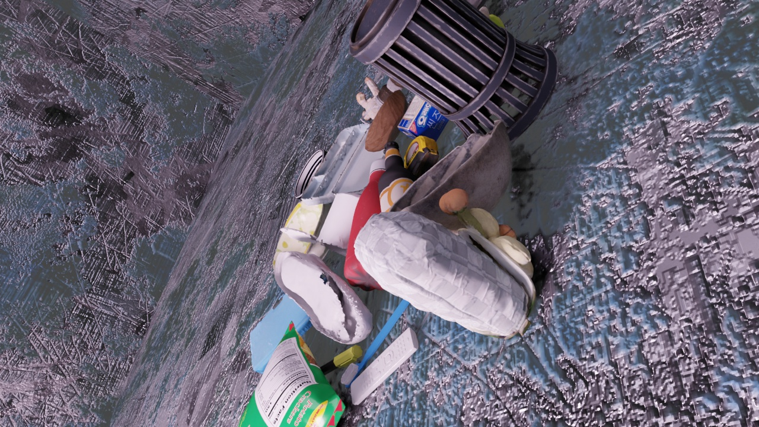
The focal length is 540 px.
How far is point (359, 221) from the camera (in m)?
0.815
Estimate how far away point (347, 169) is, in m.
1.024
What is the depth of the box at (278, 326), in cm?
100.9
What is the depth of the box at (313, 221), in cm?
94.1
